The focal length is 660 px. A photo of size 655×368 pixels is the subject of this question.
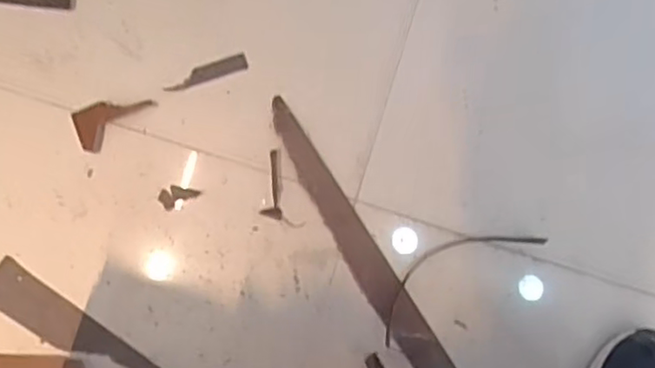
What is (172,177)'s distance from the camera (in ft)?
2.29

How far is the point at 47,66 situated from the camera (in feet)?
2.26

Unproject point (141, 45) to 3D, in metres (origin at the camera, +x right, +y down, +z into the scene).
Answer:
(-0.197, -0.147, 0.697)

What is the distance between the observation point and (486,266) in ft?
2.40

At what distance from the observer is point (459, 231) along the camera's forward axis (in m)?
0.73

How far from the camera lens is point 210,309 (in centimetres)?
69.9

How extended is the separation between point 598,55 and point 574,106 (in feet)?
0.21

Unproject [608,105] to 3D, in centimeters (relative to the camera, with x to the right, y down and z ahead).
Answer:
(32.7, -9.1, 76.6)

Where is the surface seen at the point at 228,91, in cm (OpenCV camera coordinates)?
(-10.5, -9.9, 70.5)

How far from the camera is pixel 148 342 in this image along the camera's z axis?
689 mm

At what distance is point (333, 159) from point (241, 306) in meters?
0.19

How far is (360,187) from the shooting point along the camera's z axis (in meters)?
0.71

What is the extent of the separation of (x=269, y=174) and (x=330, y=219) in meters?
0.08

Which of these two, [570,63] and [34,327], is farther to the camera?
[570,63]

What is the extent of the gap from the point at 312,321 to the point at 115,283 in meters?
0.21

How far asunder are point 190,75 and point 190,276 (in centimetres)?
21.3

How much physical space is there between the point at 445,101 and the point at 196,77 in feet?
0.89

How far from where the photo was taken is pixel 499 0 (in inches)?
28.62

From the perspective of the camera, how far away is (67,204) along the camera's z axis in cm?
69.1
